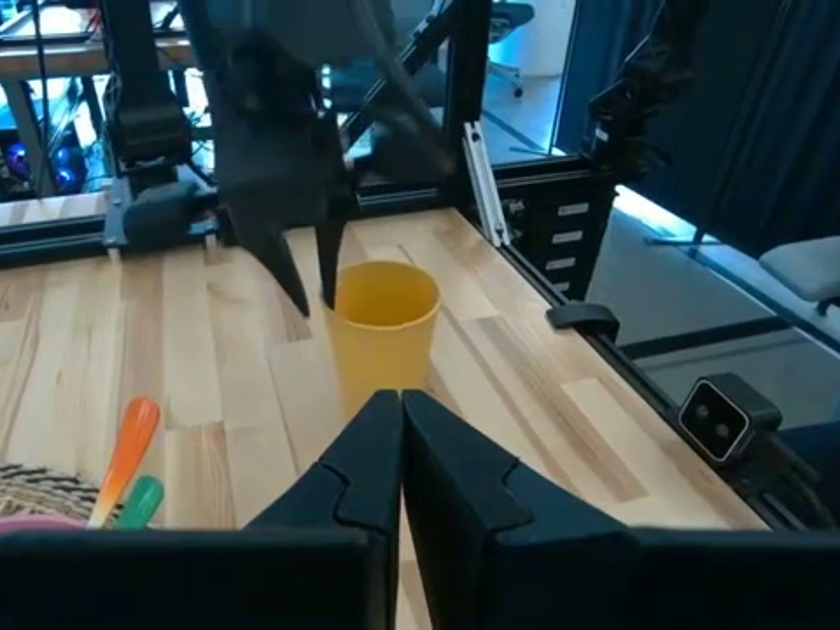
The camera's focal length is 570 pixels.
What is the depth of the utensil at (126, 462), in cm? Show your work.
True span ≈ 5.7 cm
Edge pixels: (109, 516), (147, 399)
Apparent span = sqrt((147 - 109)^2 + (516 - 399)^2) = 123 px
Depth = focal length * true span / apparent span = 570 * 5.7 / 123 = 26.4 cm
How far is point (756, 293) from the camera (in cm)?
209.8
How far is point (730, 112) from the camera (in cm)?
217.2
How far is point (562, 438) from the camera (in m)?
0.408
